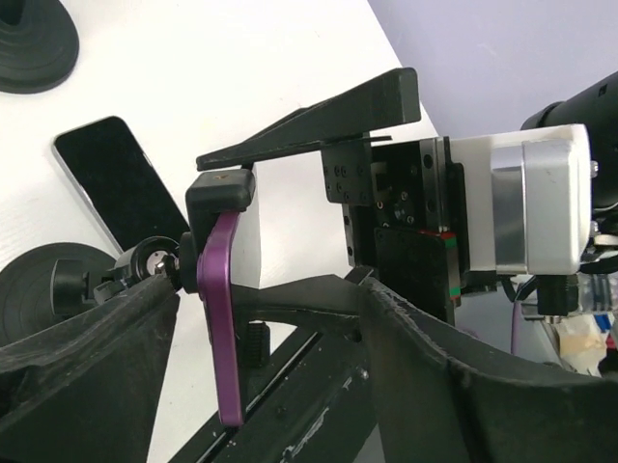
Without any mirroring error, which side of the gripper does the phone show up on in the camera image, left or right? left
Which half, top or bottom, does the phone occupy after the frame is given a three-quarter turn anticlockwise? top
